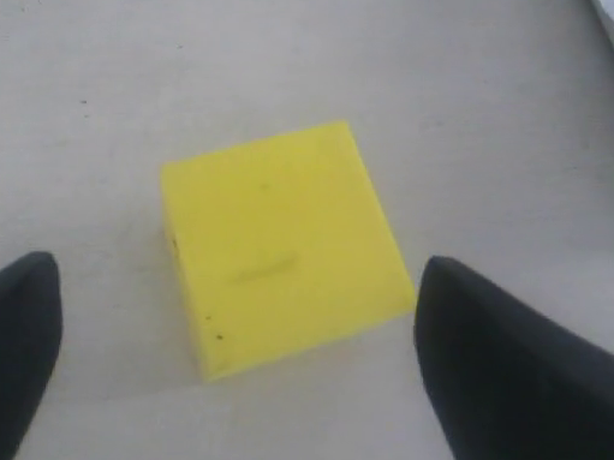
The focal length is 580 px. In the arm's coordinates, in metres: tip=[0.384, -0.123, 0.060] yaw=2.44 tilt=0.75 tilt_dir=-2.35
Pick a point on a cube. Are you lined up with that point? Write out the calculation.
Cube: at (290, 263)
Where the gripper would land if lowered straight down: (227, 323)
Offset right in the image ≈ 0.016 m
Offset up in the image ≈ 0.016 m
Image right, in the arm's axes = (cos(yaw), sin(yaw)) = (cos(2.44), sin(2.44)) = (-0.764, 0.645)
Image up, in the arm's axes = (-sin(yaw), cos(yaw)) = (-0.645, -0.764)
Move = offset right × image right + offset up × image up = 0.016 × (-0.764, 0.645) + 0.016 × (-0.645, -0.764) = (-0.023, -0.002) m
Target = tip + move = (0.384, -0.123) + (-0.023, -0.002) = (0.361, -0.125) m
Length of the move = √((-0.023)² + (-0.002)²) = 0.023 m
Lined up (within 0.02 m)? 0.023 ≥ 0.02, so no
